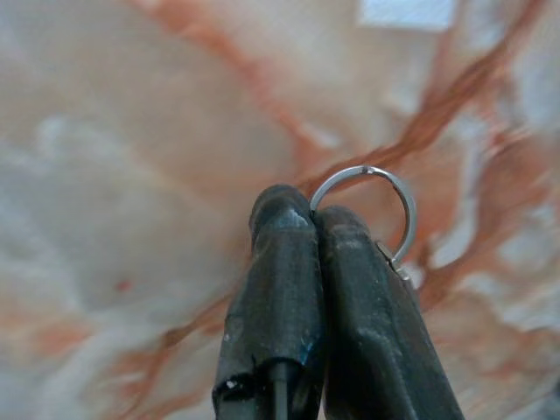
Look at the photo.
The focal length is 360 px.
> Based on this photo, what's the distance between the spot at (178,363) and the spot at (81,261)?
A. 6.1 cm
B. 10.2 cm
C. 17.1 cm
A
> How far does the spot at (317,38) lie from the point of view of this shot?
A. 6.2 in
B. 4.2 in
B
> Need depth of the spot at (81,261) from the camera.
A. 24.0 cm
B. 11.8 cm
B
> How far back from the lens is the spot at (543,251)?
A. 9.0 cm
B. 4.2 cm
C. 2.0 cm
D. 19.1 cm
D
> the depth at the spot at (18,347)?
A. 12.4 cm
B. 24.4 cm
A
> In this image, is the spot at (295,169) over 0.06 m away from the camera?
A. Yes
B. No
A
